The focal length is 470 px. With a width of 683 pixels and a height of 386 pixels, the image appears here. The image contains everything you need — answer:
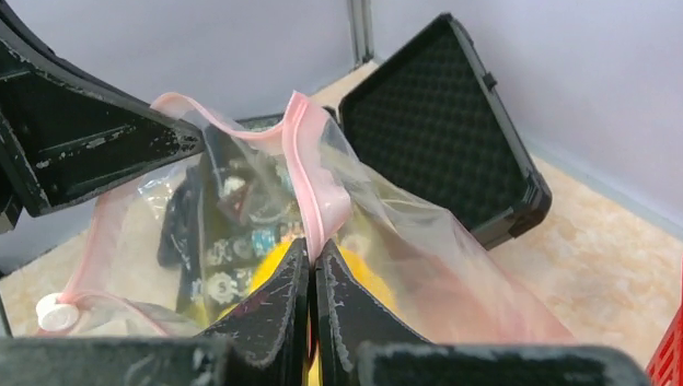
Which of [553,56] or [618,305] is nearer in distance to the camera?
[618,305]

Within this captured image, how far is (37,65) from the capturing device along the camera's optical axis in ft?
0.627

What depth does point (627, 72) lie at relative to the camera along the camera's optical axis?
0.552 meters

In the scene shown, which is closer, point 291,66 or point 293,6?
point 293,6

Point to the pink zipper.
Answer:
[307, 165]

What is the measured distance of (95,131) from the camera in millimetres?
216

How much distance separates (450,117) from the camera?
0.562 m

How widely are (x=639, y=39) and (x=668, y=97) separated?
7.3 centimetres

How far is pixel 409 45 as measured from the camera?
651 mm

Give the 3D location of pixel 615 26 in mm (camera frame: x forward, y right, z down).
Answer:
(532, 308, -187)

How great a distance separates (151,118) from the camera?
22.6 centimetres

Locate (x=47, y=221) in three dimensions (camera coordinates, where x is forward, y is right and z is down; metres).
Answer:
(0.692, -0.440, 0.043)

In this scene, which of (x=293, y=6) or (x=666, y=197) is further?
(x=293, y=6)

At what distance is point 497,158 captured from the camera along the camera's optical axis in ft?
1.571

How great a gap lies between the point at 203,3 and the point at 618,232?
0.641 m

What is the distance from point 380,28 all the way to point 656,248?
22.08 inches

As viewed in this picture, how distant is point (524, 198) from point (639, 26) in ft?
0.856

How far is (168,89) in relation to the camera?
71.7 cm
